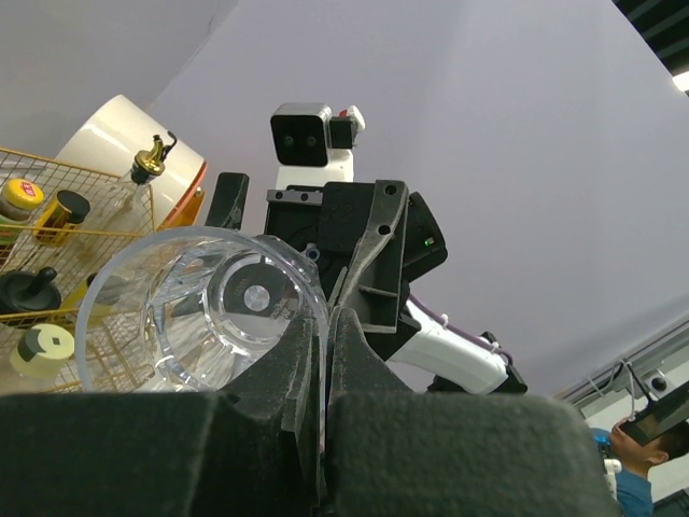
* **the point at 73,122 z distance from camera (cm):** 79.0
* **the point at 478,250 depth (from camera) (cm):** 83.3
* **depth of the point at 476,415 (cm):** 3.3
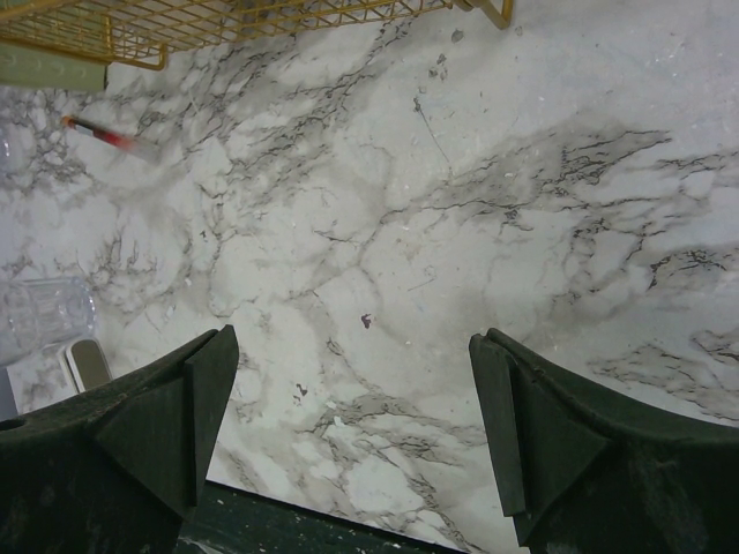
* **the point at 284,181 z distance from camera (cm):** 28.5
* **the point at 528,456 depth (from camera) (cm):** 10.2
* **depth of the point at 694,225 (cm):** 17.2
